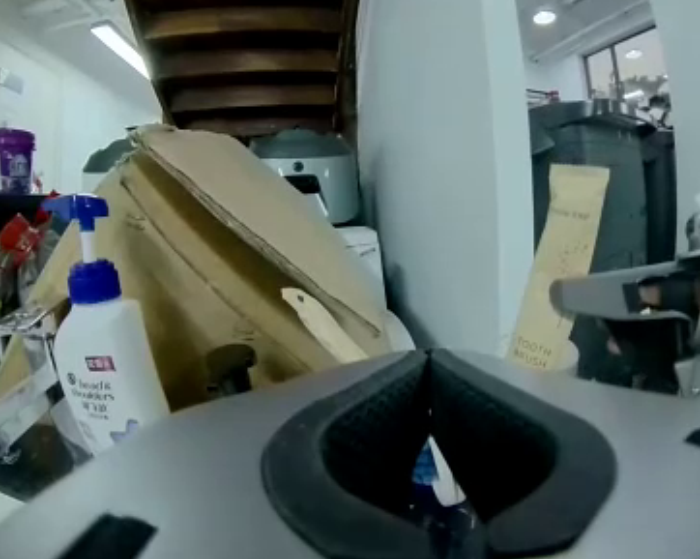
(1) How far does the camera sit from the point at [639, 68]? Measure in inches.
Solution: 100.2 in
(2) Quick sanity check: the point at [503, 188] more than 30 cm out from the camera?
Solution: Yes
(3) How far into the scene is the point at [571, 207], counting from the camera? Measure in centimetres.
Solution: 17.9 cm
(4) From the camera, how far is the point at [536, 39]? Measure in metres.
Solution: 3.482 m
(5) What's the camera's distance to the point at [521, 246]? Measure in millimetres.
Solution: 525 mm
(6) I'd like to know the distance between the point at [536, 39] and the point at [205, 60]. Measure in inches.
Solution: 224.6 in
